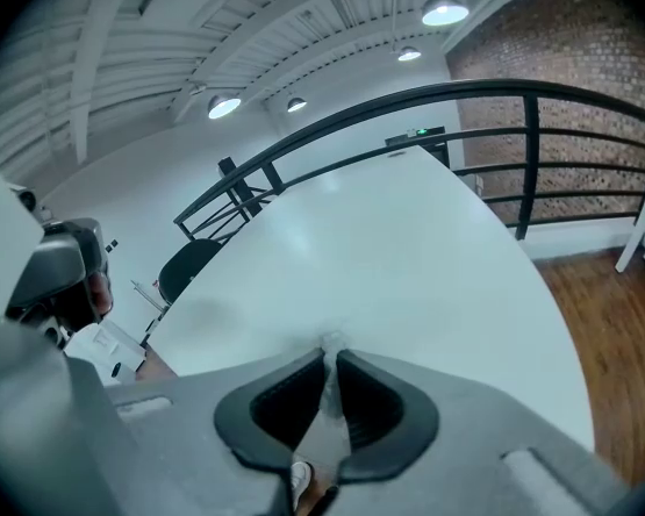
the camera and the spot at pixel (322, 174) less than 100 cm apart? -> Yes.
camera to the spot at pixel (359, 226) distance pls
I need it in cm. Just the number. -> 26.7
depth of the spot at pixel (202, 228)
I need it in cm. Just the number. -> 161.3
